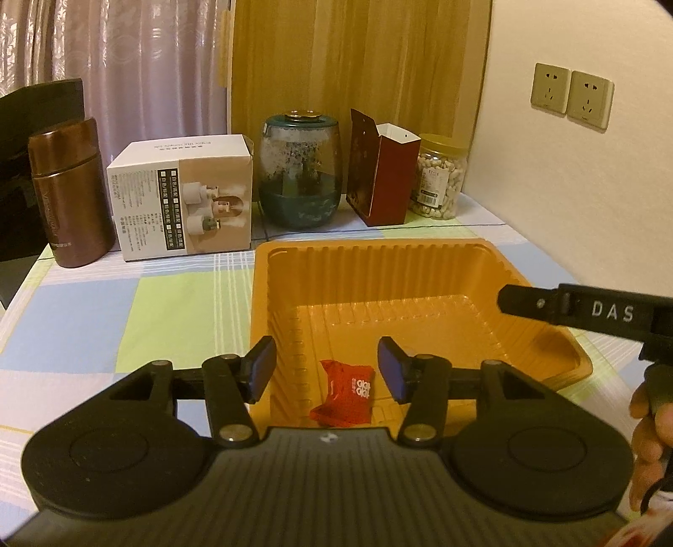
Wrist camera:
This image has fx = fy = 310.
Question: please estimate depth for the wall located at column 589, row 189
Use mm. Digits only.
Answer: 363

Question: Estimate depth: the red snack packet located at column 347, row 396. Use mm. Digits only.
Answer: 224

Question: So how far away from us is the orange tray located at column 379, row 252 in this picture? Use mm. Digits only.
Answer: 321

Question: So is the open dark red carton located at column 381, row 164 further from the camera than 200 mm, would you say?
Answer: Yes.

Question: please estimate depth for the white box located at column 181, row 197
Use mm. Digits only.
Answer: 341

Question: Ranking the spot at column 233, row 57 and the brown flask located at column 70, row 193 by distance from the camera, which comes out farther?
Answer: spot at column 233, row 57

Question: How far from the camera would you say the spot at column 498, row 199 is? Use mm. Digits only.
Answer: 574

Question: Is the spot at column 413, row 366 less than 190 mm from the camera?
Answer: Yes.

